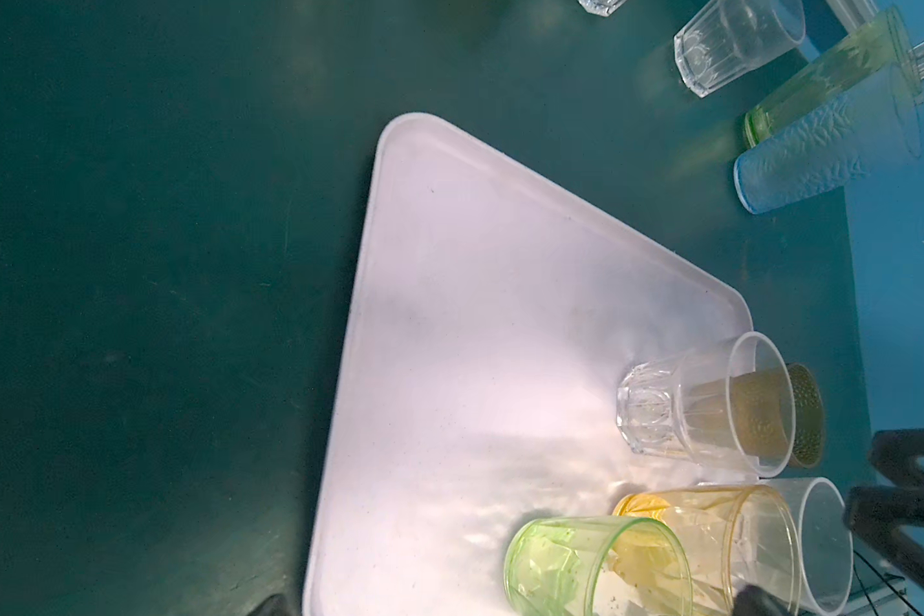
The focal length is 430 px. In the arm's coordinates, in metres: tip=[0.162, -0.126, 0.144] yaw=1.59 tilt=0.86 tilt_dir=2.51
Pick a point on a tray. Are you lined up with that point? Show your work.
Tray: pixel (513, 297)
Spot straight below the gripper: (342, 523)
Error right in the picture ~ 0.095 m
Error up in the picture ~ 0.116 m
Picture right, in the arm's axes = (cos(yaw), sin(yaw)) = (cos(1.59), sin(1.59)) = (-0.019, 1.000)
Picture up, in the arm's axes = (-sin(yaw), cos(yaw)) = (-1.000, -0.019)
Move = error right * picture right + error up * picture up = 0.095 * (-0.019, 1.000) + 0.116 * (-1.000, -0.019) = (-0.118, 0.093) m
Target = tip + move = (0.162, -0.126) + (-0.118, 0.093) = (0.044, -0.033) m
Distance to move = sqrt((-0.118)**2 + 0.093**2) = 0.150 m
Lined up (within 0.02 m)? 0.150 >= 0.02, so no
